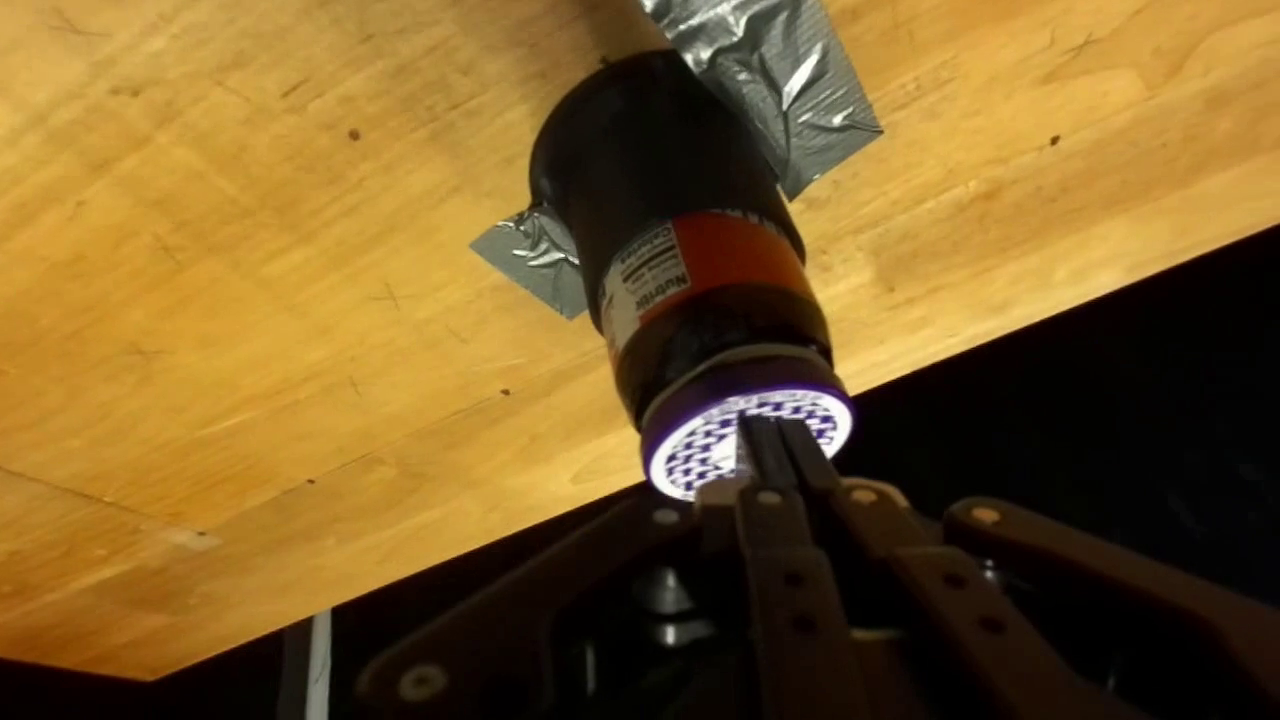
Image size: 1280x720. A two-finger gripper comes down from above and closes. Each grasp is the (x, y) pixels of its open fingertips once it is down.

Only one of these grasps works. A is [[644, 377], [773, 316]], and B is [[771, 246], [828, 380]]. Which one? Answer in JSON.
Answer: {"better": "B", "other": "too_narrow"}

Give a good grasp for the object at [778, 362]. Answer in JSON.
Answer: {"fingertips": [[587, 403], [839, 286]]}

